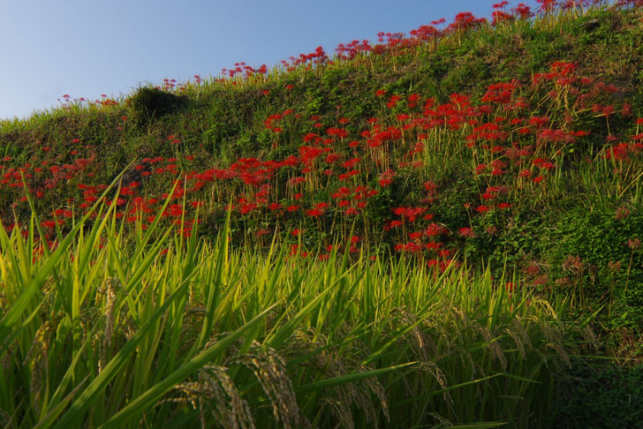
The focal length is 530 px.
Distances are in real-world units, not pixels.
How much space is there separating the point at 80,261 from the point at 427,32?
10.9 metres

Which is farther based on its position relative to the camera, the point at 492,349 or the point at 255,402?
the point at 492,349

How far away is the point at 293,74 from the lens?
11.8 meters

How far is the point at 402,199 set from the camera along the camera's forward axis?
6.81m

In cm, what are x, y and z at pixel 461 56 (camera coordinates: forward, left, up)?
(1018, -269, 303)

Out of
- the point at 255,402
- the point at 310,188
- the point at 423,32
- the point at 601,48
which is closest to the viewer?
the point at 255,402

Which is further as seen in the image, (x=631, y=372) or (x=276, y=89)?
(x=276, y=89)

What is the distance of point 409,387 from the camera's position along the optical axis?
2.09m

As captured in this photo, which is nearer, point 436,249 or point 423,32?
point 436,249

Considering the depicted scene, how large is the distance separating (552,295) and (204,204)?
4984mm

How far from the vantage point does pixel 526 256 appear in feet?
18.0

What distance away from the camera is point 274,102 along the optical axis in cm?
1088

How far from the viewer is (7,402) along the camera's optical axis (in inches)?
43.8

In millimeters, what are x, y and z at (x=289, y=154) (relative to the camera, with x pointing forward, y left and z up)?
(9008, 554, 1020)

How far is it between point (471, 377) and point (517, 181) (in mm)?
4593

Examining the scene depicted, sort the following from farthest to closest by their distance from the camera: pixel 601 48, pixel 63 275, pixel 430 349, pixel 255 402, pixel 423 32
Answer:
pixel 423 32
pixel 601 48
pixel 430 349
pixel 63 275
pixel 255 402

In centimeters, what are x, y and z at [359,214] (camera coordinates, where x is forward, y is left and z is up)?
(664, -48, 1)

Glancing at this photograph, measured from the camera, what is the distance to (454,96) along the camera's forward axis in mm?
7749

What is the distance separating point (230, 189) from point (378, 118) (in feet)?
9.36

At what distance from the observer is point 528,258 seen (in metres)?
5.48

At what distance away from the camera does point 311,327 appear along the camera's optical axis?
1.85 m

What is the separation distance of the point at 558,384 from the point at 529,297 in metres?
0.84

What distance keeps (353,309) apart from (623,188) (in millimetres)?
5084
